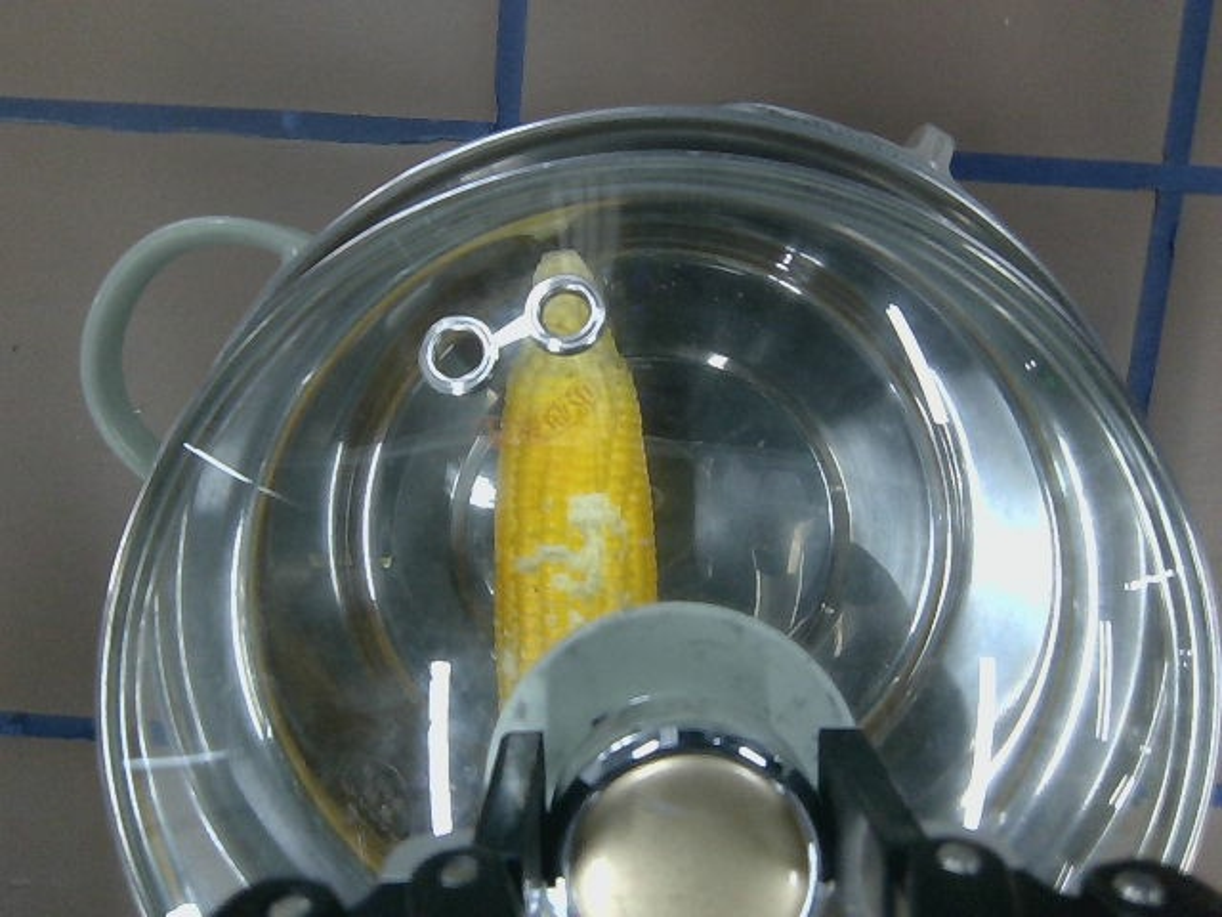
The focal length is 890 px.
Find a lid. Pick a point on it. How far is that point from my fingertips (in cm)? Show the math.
Where the fingertips would meet: at (680, 778), depth ~ 16.0 cm
Lid: at (902, 467), depth ~ 26.7 cm
Forward = object depth - fingertip depth = 26.7 - 16.0 = 10.7 cm
Right of the fingertips ~ 7.5 cm
Down from the fingertips ~ -5.5 cm
Straight-line distance = sqrt(forward**2 + right**2 + down**2) = sqrt(10.7**2 + 7.5**2 + (-5.5)**2) = 14.2 cm
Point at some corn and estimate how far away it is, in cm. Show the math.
Pixel: (575, 507)
Edge pixels: (495, 514), (652, 514)
Size in pixels = 652 - 495 = 157 px
True size ~ 4.5 cm
Distance from the camera = focal length * true size / size in pixels = 890 * 4.5 / 157 = 25.5 cm
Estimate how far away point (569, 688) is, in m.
0.161
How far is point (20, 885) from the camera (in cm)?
37.0
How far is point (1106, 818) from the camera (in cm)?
20.8
